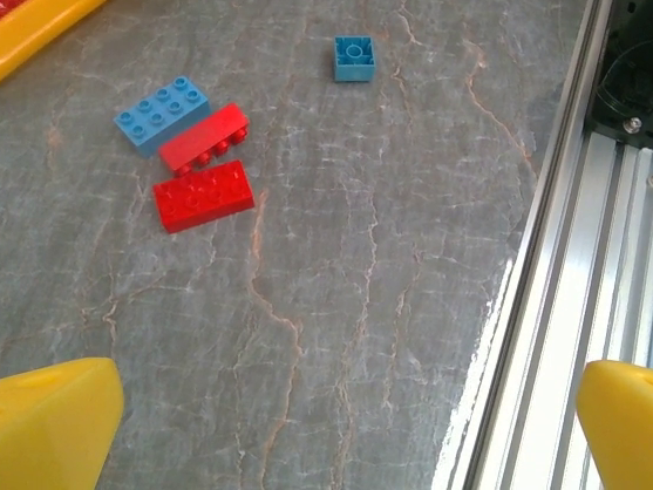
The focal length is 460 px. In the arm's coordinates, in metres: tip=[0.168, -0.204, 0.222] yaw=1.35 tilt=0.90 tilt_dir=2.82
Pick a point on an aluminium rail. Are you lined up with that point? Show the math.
Aluminium rail: at (630, 220)
Where the gripper would land if lowered straight down: (314, 412)
Error right in the image ≈ 0.245 m
Error up in the image ≈ 0.136 m
Image right, in the arm's axes = (cos(yaw), sin(yaw)) = (cos(1.35), sin(1.35)) = (0.219, 0.976)
Image up, in the arm's axes = (-sin(yaw), cos(yaw)) = (-0.976, 0.219)
Move = error right · image right + error up · image up = 0.245 · (0.219, 0.976) + 0.136 · (-0.976, 0.219) = (-0.079, 0.269) m
Target = tip + move = (0.168, -0.204) + (-0.079, 0.269) = (0.089, 0.065) m
Distance to move = √((-0.079)² + 0.269²) = 0.280 m
Lined up (within 0.02 m)? 0.280 ≥ 0.02, so no
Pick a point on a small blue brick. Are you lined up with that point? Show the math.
Small blue brick: at (353, 58)
Where the gripper would land if lowered straight down: (314, 412)
Error right in the image ≈ 0.026 m
Error up in the image ≈ 0.267 m
Image right, in the arm's axes = (cos(yaw), sin(yaw)) = (cos(1.35), sin(1.35)) = (0.219, 0.976)
Image up, in the arm's axes = (-sin(yaw), cos(yaw)) = (-0.976, 0.219)
Move = error right · image right + error up · image up = 0.026 · (0.219, 0.976) + 0.267 · (-0.976, 0.219) = (-0.255, 0.084) m
Target = tip + move = (0.168, -0.204) + (-0.255, 0.084) = (-0.087, -0.120) m
Distance to move = √((-0.255)² + 0.084²) = 0.268 m
Lined up (within 0.02 m)? 0.268 ≥ 0.02, so no
